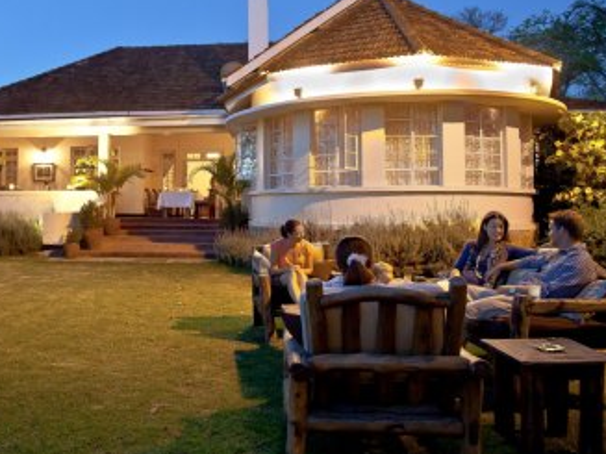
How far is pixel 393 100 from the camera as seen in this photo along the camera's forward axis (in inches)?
507

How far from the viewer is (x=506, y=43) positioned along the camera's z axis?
48.3 feet

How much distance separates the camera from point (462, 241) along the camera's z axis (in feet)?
38.0

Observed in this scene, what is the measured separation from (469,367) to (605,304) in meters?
2.07

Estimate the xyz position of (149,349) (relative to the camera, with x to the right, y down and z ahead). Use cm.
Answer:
(-149, 118, 573)

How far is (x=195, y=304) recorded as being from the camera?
842 centimetres

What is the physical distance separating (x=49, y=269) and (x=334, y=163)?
642cm

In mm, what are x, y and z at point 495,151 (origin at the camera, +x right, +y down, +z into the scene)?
(4040, -1612, 13727)

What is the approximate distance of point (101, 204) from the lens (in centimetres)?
1636

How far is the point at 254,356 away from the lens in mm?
5642

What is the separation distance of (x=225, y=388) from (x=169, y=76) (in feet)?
58.4

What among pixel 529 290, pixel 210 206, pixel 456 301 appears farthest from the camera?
pixel 210 206

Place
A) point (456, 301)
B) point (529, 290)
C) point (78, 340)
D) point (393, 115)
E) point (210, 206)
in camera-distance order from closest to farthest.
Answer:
1. point (456, 301)
2. point (529, 290)
3. point (78, 340)
4. point (393, 115)
5. point (210, 206)

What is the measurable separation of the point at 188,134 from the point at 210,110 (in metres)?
4.69

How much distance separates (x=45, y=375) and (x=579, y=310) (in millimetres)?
4022

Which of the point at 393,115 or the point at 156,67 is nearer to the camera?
the point at 393,115

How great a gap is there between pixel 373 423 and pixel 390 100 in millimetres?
10655

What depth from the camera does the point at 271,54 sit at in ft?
47.2

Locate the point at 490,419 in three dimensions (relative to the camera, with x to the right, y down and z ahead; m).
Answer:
(1.24, 1.30, 4.28)

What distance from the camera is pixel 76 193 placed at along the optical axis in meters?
16.7

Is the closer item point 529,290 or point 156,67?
point 529,290

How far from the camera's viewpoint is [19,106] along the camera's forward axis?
18.8 m

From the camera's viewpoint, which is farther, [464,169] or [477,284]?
[464,169]
